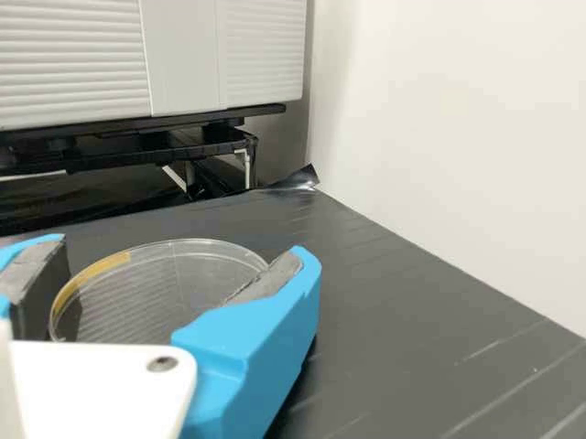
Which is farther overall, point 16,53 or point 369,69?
point 369,69

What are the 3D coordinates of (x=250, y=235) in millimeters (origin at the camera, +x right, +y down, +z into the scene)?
(-26, 10, 249)

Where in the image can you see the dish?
(169, 289)

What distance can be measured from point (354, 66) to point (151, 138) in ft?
0.753

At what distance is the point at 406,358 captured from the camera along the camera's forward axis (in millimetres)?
159

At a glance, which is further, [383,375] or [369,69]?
[369,69]

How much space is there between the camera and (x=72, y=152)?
0.402 meters

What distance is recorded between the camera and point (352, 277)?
0.209m

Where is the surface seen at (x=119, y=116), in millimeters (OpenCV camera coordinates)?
(-148, -87, 354)

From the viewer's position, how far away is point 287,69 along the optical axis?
0.454 metres

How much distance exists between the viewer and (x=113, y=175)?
82.9 cm

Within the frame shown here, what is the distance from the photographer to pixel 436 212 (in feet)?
1.273

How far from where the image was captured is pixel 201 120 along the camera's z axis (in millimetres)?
435

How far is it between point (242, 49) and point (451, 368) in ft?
1.152

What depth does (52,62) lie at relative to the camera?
0.306 meters

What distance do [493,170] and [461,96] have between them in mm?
66

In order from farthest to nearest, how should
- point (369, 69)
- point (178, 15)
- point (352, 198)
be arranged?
point (352, 198) > point (369, 69) > point (178, 15)

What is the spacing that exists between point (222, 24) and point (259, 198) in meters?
0.186
